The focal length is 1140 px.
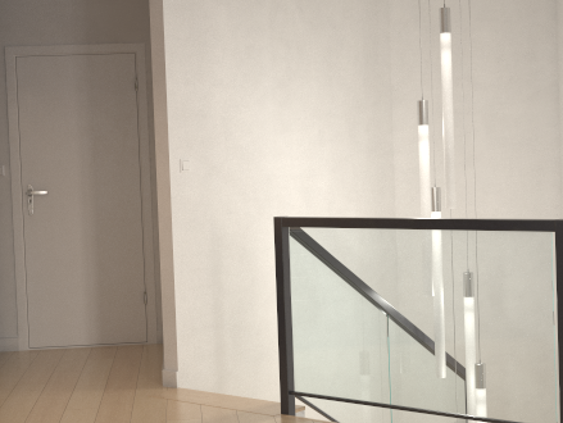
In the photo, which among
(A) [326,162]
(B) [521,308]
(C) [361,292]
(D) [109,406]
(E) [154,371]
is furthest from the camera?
(A) [326,162]

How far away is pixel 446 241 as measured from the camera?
5113mm

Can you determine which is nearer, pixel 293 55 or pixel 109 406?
pixel 109 406

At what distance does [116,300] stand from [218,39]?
88.4 inches

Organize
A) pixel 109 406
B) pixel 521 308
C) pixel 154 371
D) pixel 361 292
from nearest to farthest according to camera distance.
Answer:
pixel 521 308
pixel 361 292
pixel 109 406
pixel 154 371

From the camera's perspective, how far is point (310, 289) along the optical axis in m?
5.63

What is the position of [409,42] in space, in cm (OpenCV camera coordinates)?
(92, -121, 816)

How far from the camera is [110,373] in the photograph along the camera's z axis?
7.02 m

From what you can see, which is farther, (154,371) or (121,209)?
(121,209)

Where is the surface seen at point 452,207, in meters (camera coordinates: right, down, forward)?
(0.94, -0.03, 6.30)

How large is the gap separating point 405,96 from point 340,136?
2.48ft

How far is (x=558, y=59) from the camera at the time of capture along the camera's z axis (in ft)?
27.0

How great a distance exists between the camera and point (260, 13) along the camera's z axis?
278 inches

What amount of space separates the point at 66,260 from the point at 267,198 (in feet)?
5.72

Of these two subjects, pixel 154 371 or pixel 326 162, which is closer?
pixel 154 371

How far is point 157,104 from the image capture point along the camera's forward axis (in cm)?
648

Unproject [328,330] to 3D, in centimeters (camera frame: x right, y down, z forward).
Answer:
(23, 58, 557)

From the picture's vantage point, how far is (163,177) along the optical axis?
649 centimetres

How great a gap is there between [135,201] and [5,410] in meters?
2.30

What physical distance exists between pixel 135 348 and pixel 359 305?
9.50 ft

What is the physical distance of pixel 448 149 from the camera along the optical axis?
248 inches

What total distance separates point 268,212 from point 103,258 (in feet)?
5.00

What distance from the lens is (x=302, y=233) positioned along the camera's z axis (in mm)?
5643
